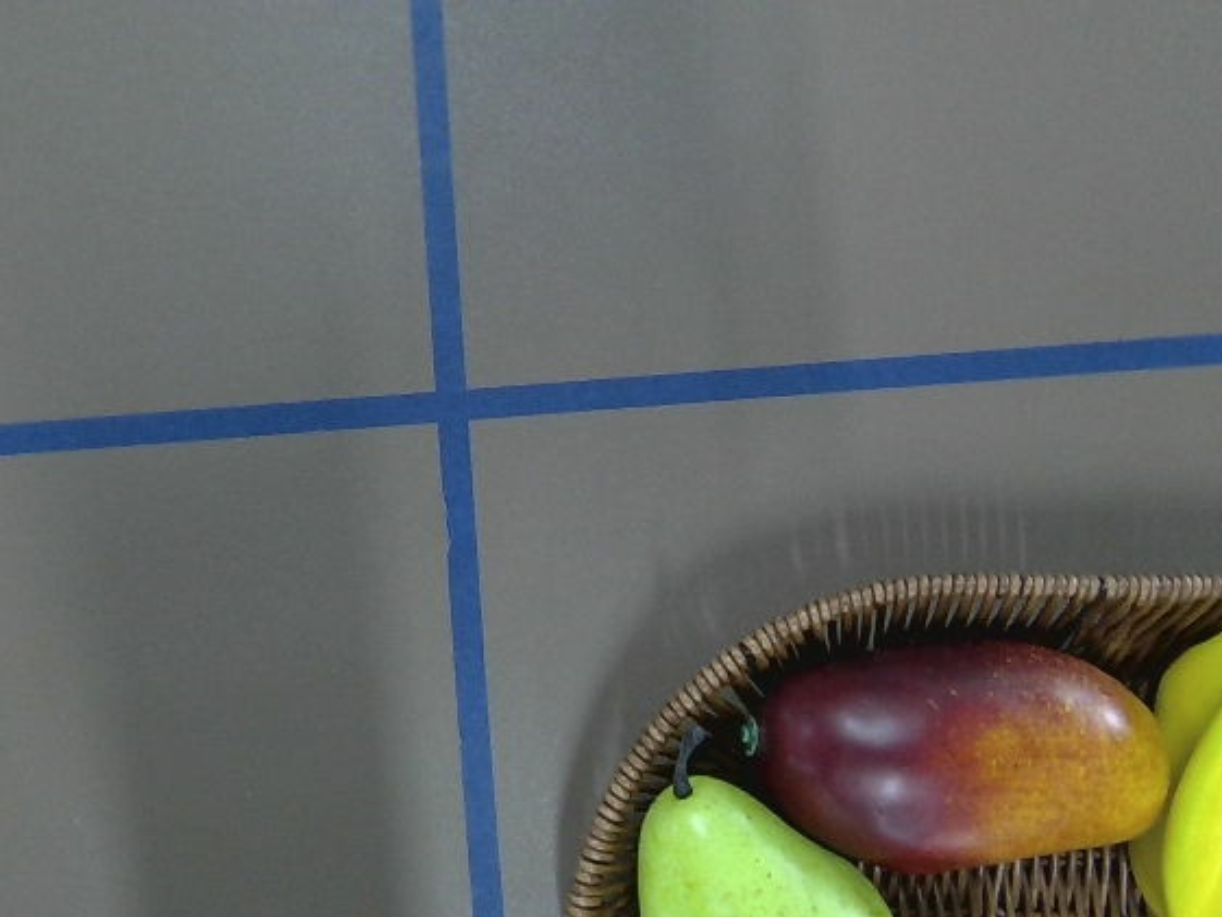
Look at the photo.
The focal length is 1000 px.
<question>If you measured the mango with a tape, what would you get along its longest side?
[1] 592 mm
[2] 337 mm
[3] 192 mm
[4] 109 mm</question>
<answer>[4]</answer>
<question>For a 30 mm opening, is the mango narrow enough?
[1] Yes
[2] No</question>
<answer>[2]</answer>
